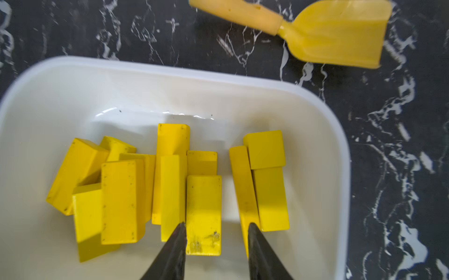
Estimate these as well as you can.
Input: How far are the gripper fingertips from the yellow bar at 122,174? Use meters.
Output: 0.084 meters
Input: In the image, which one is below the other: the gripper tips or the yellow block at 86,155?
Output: the gripper tips
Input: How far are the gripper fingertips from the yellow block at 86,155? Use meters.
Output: 0.133 meters
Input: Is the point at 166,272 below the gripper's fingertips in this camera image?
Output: yes
